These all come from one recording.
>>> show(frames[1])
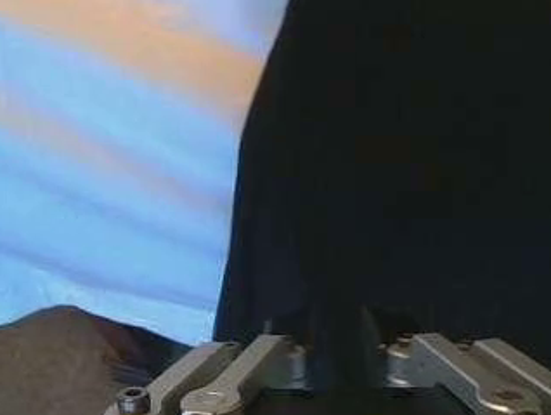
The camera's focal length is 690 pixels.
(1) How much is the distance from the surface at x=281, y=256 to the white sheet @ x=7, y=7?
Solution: 141 mm
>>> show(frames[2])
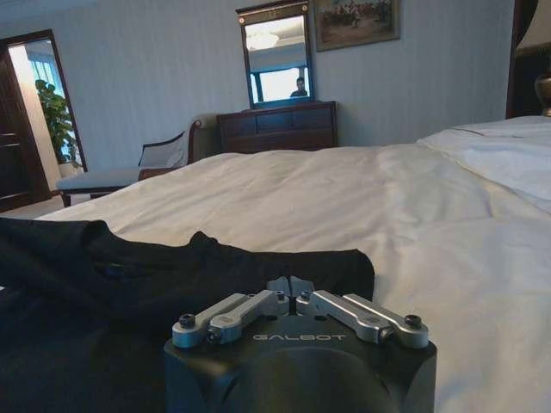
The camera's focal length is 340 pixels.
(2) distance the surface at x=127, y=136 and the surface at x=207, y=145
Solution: 1367 mm
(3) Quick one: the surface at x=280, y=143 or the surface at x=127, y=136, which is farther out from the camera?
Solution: the surface at x=127, y=136
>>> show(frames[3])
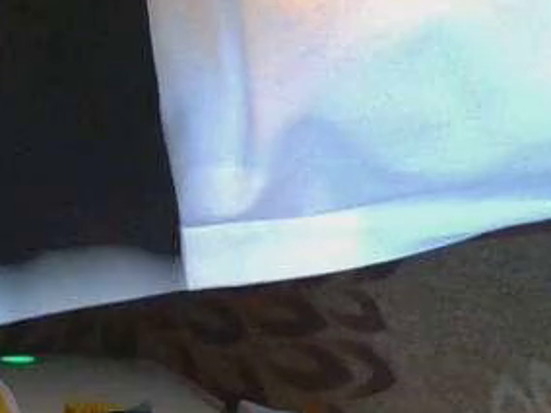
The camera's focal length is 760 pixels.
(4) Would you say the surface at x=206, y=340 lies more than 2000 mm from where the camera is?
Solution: no
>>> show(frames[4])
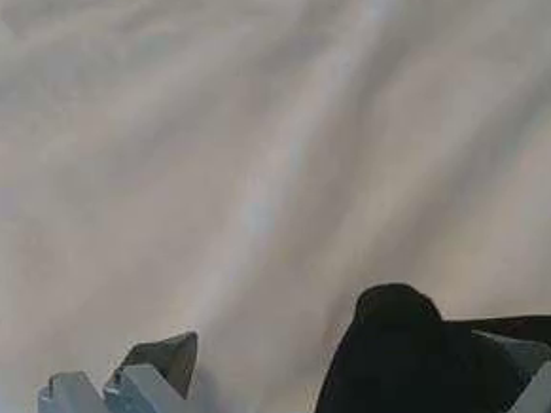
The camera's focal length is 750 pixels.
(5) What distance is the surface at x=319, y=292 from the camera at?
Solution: 276 mm
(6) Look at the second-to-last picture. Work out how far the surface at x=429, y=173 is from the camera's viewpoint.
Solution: 338 mm
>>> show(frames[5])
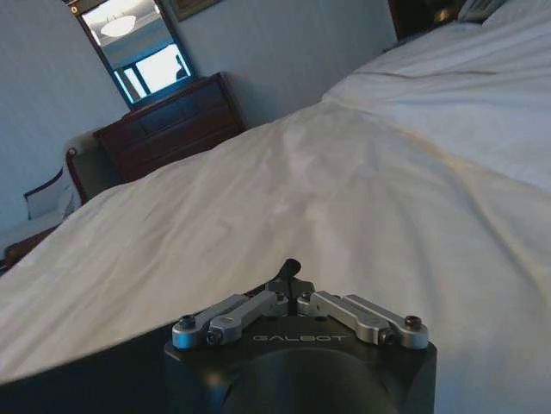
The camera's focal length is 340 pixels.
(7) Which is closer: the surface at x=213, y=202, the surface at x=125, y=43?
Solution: the surface at x=213, y=202
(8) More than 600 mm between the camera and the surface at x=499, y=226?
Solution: no
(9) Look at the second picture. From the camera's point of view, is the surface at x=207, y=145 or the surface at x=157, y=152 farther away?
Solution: the surface at x=157, y=152
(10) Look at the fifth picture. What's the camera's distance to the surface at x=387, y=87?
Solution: 772 mm
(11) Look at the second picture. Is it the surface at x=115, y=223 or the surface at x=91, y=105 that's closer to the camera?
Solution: the surface at x=115, y=223
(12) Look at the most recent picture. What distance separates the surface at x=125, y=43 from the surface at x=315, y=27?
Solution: 1673 mm
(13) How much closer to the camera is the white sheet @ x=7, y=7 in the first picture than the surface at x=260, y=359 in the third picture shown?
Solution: 498 mm
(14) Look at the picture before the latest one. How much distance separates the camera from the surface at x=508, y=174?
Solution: 370 mm
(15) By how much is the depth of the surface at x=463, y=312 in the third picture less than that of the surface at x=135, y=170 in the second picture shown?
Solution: 2825 mm
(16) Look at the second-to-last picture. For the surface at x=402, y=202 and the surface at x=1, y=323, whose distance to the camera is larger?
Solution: the surface at x=402, y=202
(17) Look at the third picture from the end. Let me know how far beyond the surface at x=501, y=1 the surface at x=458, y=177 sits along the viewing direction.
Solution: 73 mm
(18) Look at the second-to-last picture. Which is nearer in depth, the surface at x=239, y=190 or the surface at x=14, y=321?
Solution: the surface at x=14, y=321
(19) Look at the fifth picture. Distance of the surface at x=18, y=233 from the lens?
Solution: 2985 mm
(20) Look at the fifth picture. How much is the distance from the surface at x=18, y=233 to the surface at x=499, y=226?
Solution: 3635 mm
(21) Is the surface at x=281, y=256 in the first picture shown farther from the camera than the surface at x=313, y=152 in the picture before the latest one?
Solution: no
